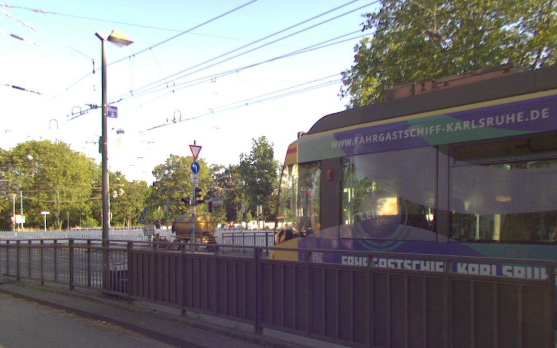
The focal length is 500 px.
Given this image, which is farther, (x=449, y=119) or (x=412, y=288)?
(x=449, y=119)

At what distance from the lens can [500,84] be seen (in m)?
6.74

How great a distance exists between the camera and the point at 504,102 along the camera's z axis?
6.47 meters

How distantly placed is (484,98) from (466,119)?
0.35 m

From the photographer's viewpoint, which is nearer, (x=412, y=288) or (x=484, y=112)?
(x=412, y=288)

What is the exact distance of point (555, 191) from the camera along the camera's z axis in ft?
19.7

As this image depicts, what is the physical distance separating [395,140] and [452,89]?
939 mm

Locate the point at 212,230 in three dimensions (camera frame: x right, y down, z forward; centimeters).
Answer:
(-348, 286, 2574)

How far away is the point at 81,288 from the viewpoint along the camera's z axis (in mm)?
8786

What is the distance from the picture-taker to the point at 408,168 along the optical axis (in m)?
7.24

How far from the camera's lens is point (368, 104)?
807 centimetres

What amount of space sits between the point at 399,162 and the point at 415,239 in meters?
1.07

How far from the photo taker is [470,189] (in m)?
6.63

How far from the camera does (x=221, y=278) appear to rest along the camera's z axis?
5.83 metres

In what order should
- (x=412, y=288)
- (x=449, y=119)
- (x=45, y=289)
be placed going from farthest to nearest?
(x=45, y=289) → (x=449, y=119) → (x=412, y=288)

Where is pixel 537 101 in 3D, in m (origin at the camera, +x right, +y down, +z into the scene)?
(2.93, -0.78, 6.21)

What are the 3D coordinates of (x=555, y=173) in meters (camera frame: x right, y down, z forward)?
(3.06, 0.02, 6.02)

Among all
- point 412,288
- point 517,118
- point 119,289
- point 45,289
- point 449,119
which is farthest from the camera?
point 45,289

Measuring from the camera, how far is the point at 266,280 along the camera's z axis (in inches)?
212

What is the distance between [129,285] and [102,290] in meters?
0.82

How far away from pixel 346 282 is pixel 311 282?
1.28ft

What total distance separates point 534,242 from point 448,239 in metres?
0.98

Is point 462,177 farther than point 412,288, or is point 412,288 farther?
point 462,177
